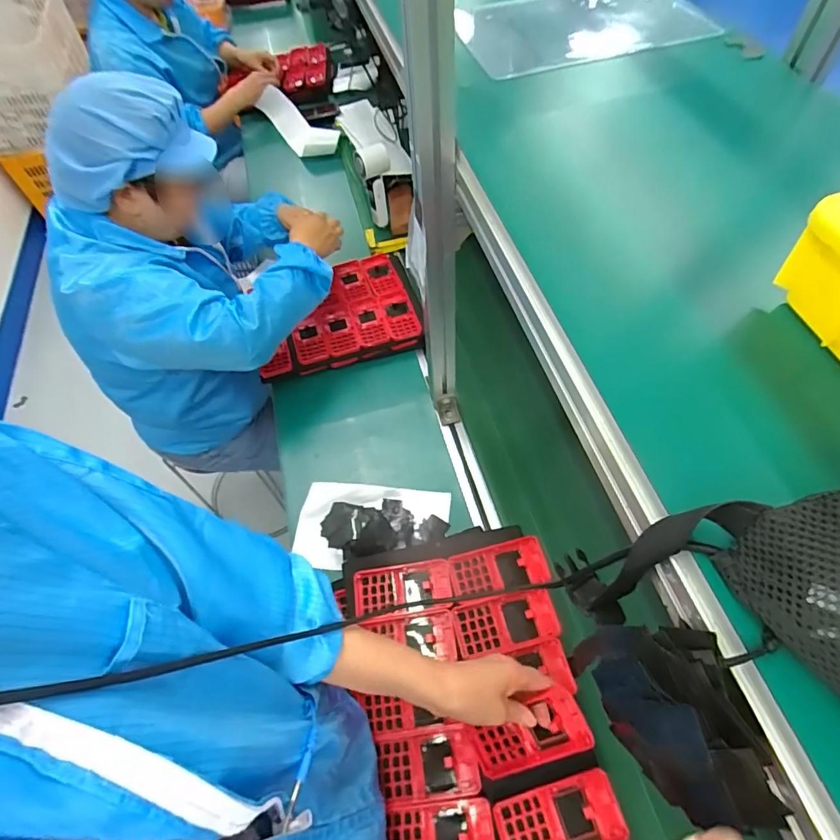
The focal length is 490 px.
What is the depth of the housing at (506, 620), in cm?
59.5
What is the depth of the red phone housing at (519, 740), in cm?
51.2
